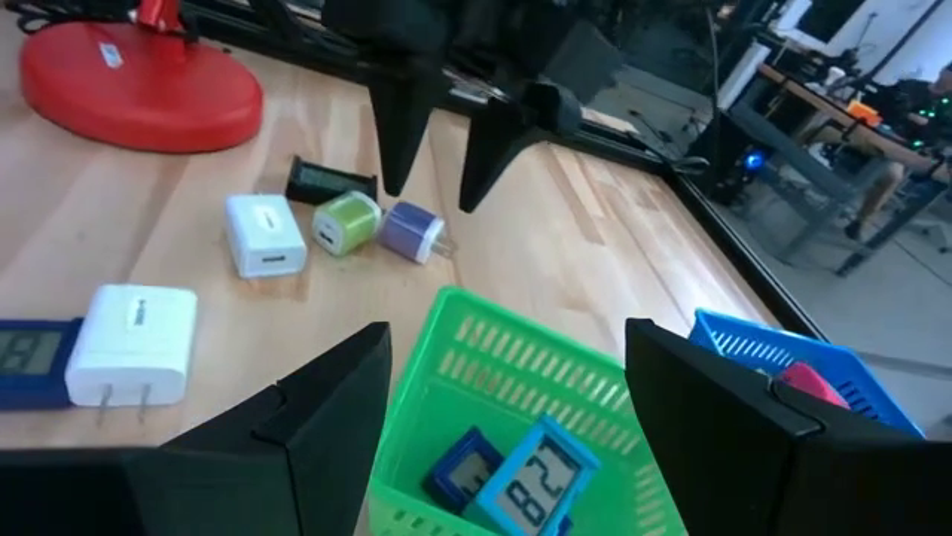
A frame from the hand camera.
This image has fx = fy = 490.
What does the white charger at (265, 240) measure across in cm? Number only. 3.9
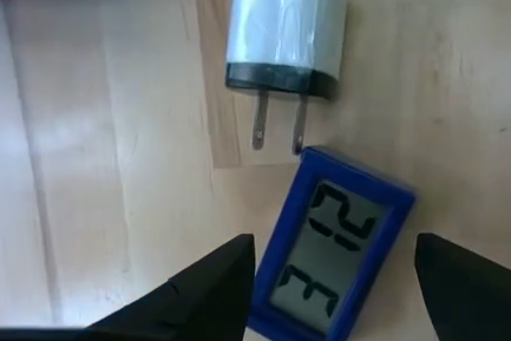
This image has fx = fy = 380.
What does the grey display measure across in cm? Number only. 1.9
